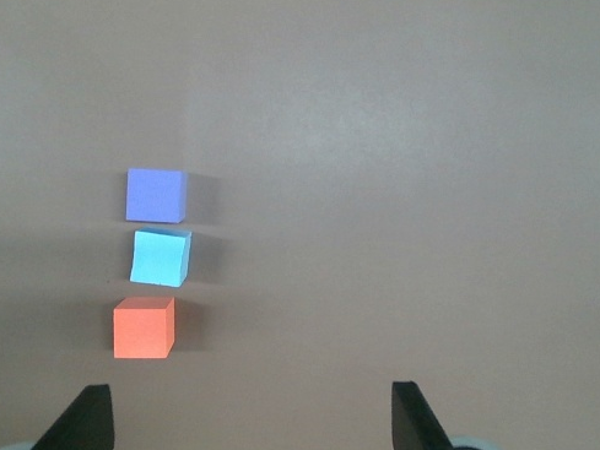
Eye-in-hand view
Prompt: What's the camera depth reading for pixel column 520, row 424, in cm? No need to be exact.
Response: 68 cm.

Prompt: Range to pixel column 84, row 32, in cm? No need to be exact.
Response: 56 cm.

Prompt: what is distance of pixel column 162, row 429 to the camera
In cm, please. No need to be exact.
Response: 64 cm.

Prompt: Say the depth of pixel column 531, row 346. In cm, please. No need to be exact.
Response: 67 cm.

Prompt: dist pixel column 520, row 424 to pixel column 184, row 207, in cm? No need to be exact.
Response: 56 cm.

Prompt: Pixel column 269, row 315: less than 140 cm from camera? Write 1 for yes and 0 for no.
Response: 1

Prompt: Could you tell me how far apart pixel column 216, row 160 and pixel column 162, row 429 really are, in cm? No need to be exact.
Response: 37 cm.

